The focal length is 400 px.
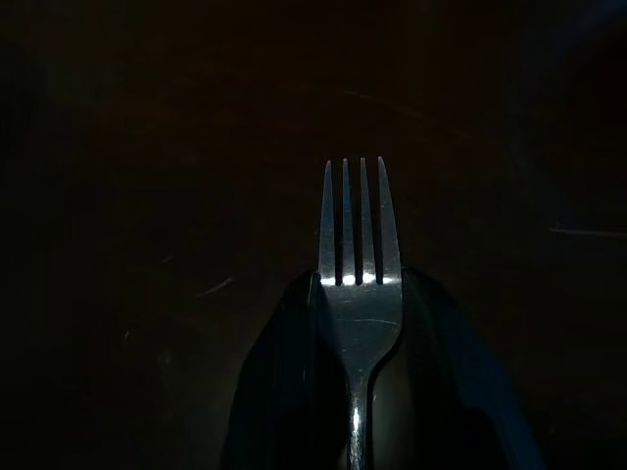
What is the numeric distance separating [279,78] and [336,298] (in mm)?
100

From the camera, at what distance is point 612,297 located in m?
0.107

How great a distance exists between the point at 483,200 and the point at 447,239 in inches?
0.75

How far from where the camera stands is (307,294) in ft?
0.311

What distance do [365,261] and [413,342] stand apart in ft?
0.086

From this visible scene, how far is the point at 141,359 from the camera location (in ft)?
0.343

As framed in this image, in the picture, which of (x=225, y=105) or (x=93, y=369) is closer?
(x=93, y=369)

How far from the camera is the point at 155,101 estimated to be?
0.157 m

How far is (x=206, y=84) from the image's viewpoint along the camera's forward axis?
0.527 feet

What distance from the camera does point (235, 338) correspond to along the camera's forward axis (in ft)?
0.355

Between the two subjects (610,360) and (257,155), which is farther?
(257,155)

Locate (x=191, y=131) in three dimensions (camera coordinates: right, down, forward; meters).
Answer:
(-0.046, -0.038, 0.148)

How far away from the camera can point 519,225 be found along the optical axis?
0.121m

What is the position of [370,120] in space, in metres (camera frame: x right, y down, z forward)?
(0.020, -0.041, 0.145)

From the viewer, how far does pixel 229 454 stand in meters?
0.065

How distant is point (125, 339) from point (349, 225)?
6.9 centimetres

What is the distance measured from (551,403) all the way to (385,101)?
0.366 feet

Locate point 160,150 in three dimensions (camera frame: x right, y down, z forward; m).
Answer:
(-0.056, -0.030, 0.143)

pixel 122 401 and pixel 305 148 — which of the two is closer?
pixel 122 401

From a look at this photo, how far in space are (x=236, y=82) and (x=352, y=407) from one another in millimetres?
130

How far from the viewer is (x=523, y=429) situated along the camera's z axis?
0.209 ft
